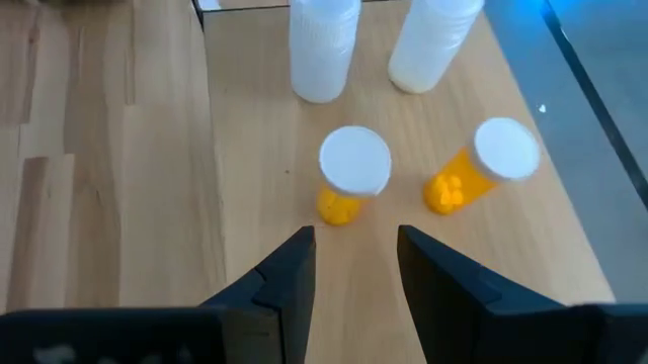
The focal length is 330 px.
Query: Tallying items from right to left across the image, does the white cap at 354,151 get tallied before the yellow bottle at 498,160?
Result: no
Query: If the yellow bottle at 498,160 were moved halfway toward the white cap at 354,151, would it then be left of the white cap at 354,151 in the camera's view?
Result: no
